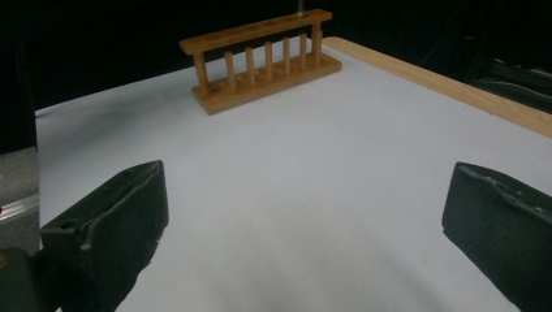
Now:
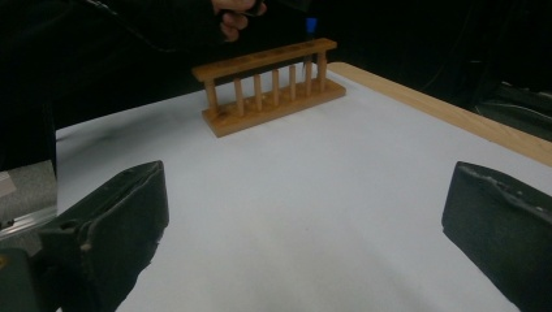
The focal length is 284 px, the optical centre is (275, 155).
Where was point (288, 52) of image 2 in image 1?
[281, 24]
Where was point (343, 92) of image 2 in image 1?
[339, 67]
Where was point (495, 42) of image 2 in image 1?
[491, 17]
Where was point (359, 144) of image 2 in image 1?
[358, 120]
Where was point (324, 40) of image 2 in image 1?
[319, 11]
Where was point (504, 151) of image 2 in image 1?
[506, 124]
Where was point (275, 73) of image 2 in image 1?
[268, 47]
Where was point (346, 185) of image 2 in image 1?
[345, 161]
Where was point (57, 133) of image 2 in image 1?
[37, 112]
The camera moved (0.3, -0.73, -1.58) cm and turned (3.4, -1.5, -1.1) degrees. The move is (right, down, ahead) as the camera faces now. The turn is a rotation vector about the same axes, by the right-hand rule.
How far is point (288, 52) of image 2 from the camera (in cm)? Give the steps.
Match in image 1: (281, 24)
Lens distortion: small
Without the rotation = (281, 24) rotated by (-3.4, 1.5, 1.1) degrees = (290, 44)
Shift in y = 44 − 52 = -8 px, too small to triangulate
Depth by eye ≈ 44.0 cm
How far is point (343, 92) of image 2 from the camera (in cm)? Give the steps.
Match in image 1: (339, 67)
Lens distortion: small
Without the rotation = (339, 67) rotated by (-3.4, 1.5, 1.1) degrees = (347, 86)
Shift in y = 86 − 92 = -6 px, too small to triangulate
Depth by eye ≈ 49.3 cm
